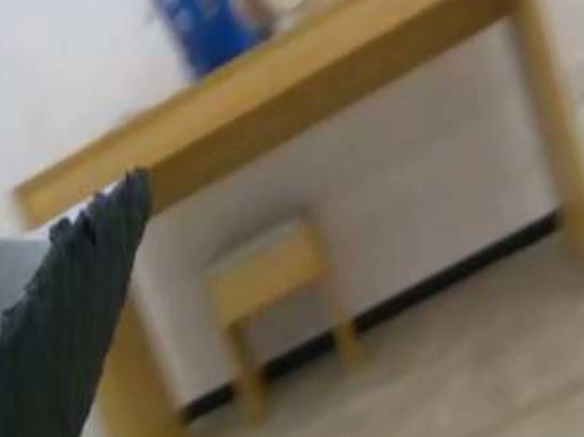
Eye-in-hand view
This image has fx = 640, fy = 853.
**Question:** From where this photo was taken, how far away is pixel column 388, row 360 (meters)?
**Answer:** 1.766 meters

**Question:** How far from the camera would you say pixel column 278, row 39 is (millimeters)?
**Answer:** 1511 millimeters

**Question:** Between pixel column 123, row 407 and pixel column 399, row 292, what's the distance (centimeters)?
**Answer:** 84.2 centimeters

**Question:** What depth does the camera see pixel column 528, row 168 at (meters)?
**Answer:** 1.852 meters

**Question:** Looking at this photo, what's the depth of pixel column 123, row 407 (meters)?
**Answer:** 1.844 meters

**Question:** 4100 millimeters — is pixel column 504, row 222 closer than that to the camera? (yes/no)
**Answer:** yes

